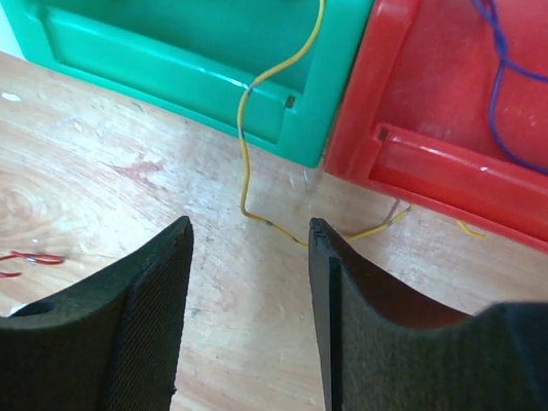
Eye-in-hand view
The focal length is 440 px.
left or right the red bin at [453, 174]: Right
